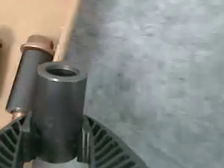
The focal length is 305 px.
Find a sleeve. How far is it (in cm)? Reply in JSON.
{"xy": [60, 94], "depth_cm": 10.8}
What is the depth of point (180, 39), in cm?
20.2
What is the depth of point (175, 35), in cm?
20.4
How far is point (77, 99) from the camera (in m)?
0.112
